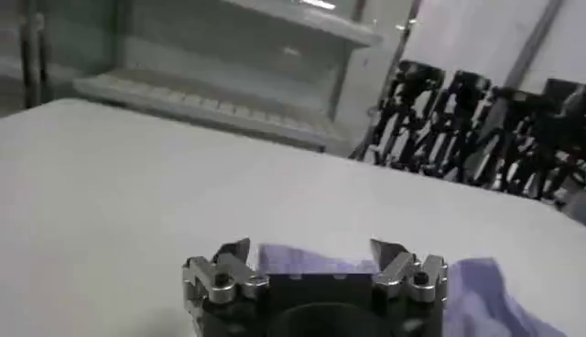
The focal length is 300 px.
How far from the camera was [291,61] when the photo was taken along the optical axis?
130.9cm

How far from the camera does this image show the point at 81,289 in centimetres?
23.2

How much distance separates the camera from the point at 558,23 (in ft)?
5.404

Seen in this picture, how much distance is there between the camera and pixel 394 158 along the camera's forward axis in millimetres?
1262

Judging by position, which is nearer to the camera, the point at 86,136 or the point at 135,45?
the point at 86,136

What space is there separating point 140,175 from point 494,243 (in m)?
0.564

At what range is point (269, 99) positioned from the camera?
1.361 metres

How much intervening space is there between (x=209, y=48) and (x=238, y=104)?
0.292m

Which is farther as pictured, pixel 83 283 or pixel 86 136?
pixel 86 136

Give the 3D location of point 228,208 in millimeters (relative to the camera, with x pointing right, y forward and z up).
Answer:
(-84, 386, -46)

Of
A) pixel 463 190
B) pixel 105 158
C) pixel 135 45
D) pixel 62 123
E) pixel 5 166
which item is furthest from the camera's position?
pixel 135 45

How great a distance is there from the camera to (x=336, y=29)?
94.2 cm

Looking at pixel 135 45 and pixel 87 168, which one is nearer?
pixel 87 168

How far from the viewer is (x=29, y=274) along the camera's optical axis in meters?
0.233

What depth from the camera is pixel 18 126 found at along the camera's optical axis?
0.429 m

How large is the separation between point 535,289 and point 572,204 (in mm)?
1328

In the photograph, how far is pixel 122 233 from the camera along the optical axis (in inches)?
11.74

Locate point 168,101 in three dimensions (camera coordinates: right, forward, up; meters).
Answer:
(-0.403, 0.965, 0.228)

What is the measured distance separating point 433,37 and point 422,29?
0.258 feet

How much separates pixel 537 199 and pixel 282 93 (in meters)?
1.330

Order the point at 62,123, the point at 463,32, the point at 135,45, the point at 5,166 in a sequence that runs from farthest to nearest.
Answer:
the point at 463,32 > the point at 135,45 > the point at 62,123 > the point at 5,166

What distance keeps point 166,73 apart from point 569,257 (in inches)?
53.93

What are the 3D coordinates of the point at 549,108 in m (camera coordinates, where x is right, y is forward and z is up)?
(1.050, 1.229, 0.262)
